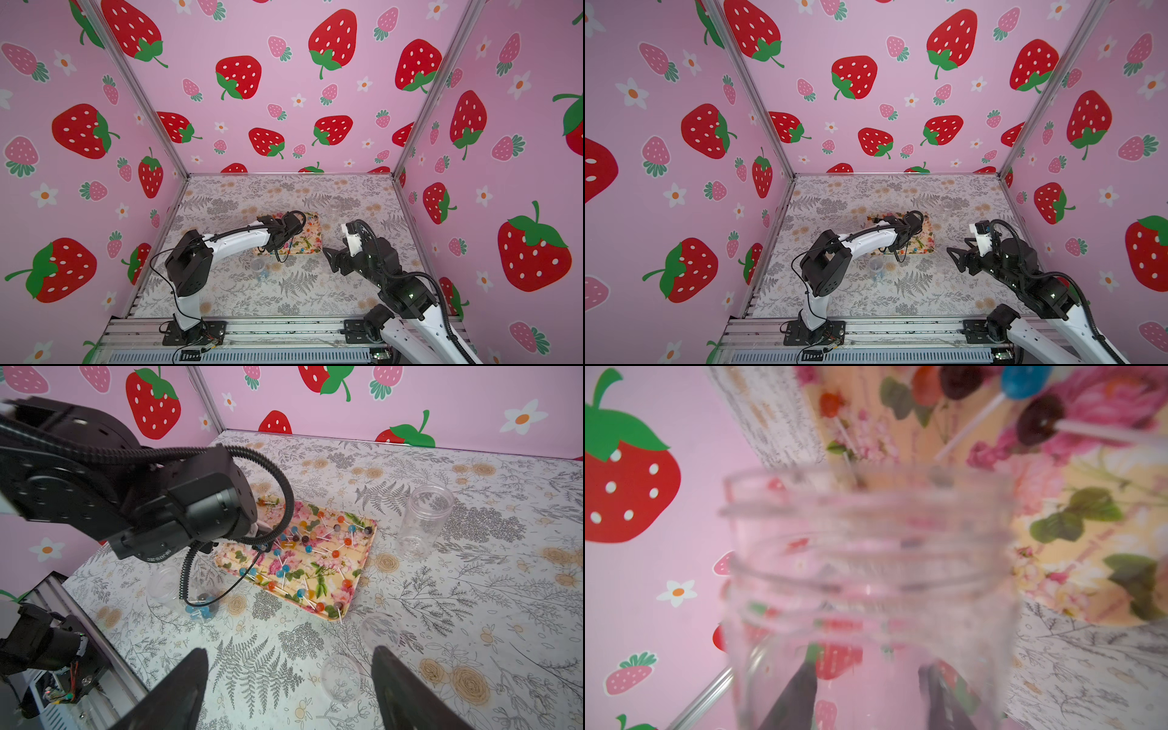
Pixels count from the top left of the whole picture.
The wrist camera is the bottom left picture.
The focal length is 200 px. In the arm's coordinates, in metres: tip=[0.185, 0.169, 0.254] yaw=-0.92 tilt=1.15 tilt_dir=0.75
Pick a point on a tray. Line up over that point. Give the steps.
Tray: pixel (358, 561)
Where the gripper would land: (327, 698)
Offset right in the picture ≈ 0.079 m
Offset up in the picture ≈ 0.196 m
Picture right, in the arm's axes = (cos(yaw), sin(yaw)) = (cos(-0.92), sin(-0.92)) = (0.606, -0.796)
Picture up, in the arm's axes = (-sin(yaw), cos(yaw)) = (0.796, 0.606)
Move = offset right * picture right + offset up * picture up = 0.079 * (0.606, -0.796) + 0.196 * (0.796, 0.606) = (0.204, 0.056) m
Goal = tip + move = (0.185, 0.169) + (0.204, 0.056) = (0.389, 0.225) m
Length of the move = sqrt(0.204^2 + 0.056^2) = 0.212 m
Lined up to begin with (within 0.02 m)? 0.212 >= 0.02, so no
